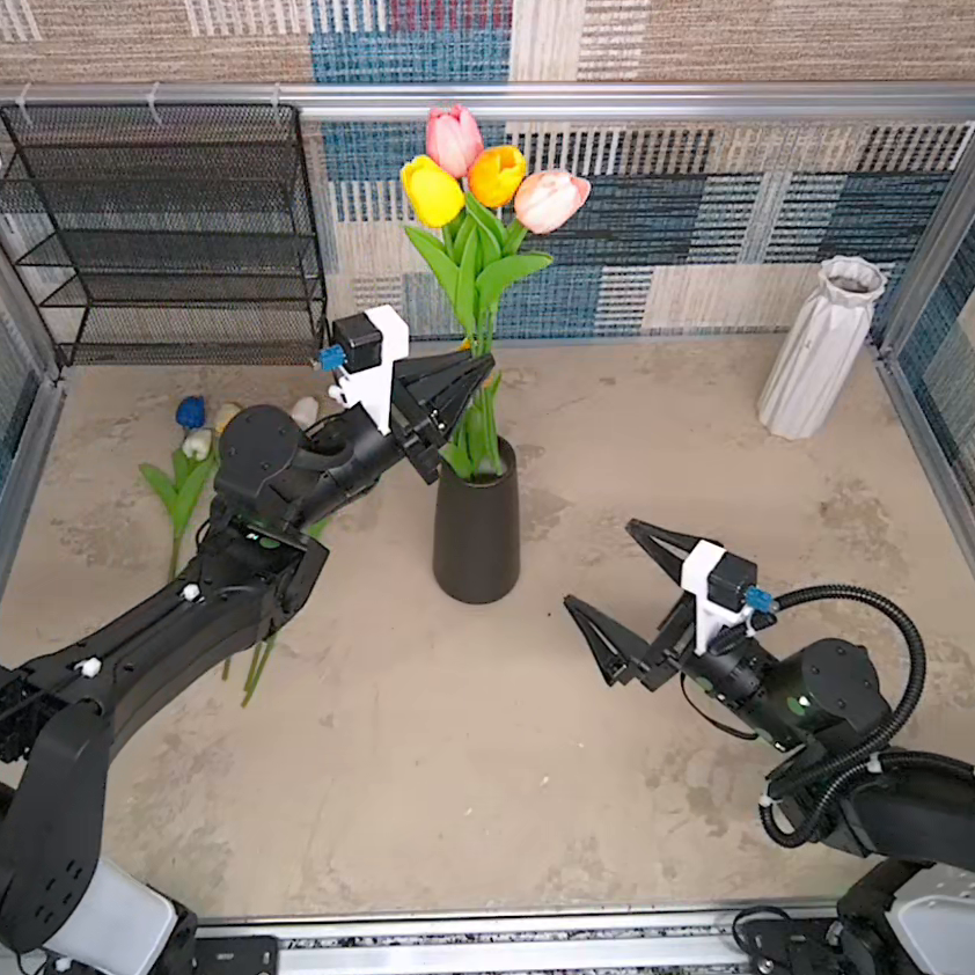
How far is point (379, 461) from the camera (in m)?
0.677
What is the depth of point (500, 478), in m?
0.845
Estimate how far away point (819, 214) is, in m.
1.139
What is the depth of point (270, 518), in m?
0.612
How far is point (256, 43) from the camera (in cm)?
93.6
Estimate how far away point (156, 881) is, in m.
0.804
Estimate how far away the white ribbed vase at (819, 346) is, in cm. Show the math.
Real size ≈ 23.6 cm
Endpoints: (783, 436), (855, 257)
Size in the image = √((855 - 783)² + (436 - 257)²) = 193 px
Focal length ≈ 880 px
Depth = focal length × real size / size in the image = 880 × 23.6 / 193 = 107.6 cm
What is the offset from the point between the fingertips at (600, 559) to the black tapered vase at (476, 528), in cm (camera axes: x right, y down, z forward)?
-10.0, -0.9, 15.9
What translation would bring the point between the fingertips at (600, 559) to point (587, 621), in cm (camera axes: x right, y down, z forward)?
-1.5, 4.7, -2.5
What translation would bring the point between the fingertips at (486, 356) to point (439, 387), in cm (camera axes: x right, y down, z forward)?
-3.8, 2.7, -3.7
